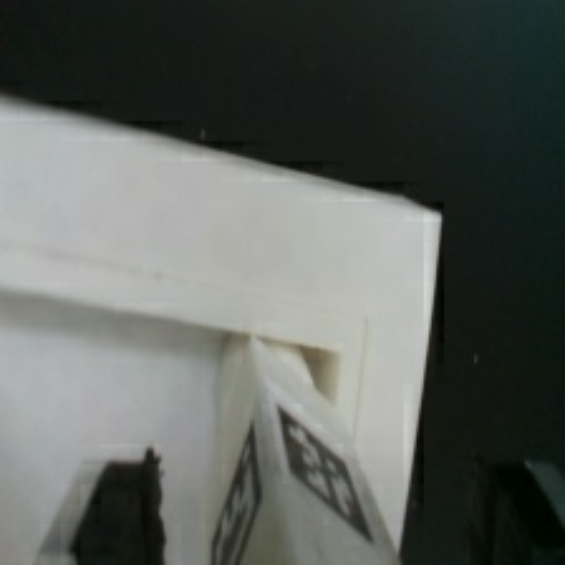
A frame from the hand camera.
Comparing the tagged leg at (308, 467) with the tabletop at (372, 97), the object at greater depth is the tabletop.
Comparing the point at (215, 51) with the point at (354, 535), the object at greater depth is the point at (215, 51).
Comparing the point at (402, 399) with the point at (129, 175), the object at greater depth is the point at (402, 399).
Along the camera's viewing axis, the point at (389, 296) is 0.122 meters out.
